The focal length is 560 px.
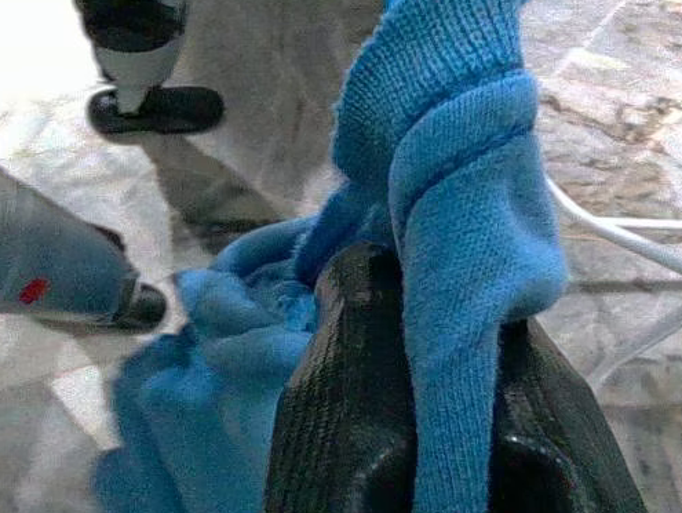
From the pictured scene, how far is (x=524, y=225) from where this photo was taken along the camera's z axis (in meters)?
0.06

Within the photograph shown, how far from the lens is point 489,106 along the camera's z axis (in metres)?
0.06

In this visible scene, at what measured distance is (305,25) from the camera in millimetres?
900

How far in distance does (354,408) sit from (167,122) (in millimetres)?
808

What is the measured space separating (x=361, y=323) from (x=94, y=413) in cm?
78.4

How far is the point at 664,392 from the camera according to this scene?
3.140 feet

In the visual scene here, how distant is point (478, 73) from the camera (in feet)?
0.21

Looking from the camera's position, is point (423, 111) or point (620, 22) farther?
point (620, 22)

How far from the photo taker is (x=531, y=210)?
2.53 inches

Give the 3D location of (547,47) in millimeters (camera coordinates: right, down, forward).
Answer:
(381, -385, 996)

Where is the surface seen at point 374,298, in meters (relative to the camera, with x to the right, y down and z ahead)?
(0.004, 0.005, 0.071)

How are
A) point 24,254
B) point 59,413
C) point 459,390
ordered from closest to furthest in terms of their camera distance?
point 459,390 < point 24,254 < point 59,413

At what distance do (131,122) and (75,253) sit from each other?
0.49 meters

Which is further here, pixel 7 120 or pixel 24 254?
pixel 7 120

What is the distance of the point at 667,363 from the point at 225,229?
798mm

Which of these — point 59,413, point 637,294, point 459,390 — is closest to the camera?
point 459,390

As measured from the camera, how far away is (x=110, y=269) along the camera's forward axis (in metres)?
0.41

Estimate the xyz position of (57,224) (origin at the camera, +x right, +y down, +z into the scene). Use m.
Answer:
(-0.165, -0.019, 0.333)

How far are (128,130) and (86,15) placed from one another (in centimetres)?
35.7

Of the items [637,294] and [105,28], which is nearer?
[105,28]

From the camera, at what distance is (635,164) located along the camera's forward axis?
1010 mm

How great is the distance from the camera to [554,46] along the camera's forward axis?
1000 millimetres
